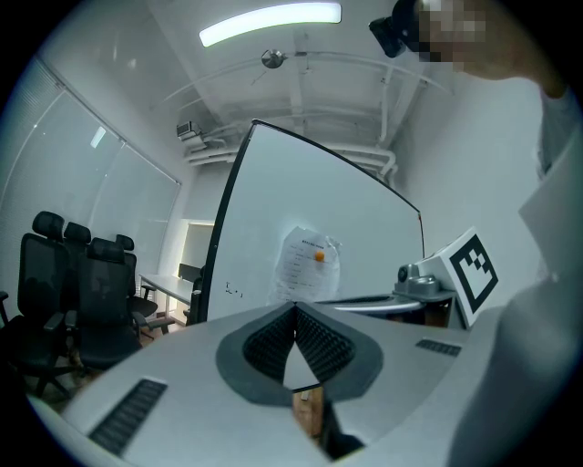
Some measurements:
| point x=417, y=272 depth estimate (centimetres) | 12 |
| spatial distance point x=311, y=345 to point x=417, y=272 (centimetres) | 14 |
| camera range to point x=202, y=301 (centimetres) | 26 |
| more remote of point x=359, y=264 and point x=383, y=129 | point x=383, y=129 |
| further back: point x=305, y=279 or point x=227, y=298 | point x=305, y=279 |
| camera range to point x=311, y=345 (centimetres) | 8 |
| Euclidean point x=383, y=129–point x=202, y=301 (centimetres) | 234 |
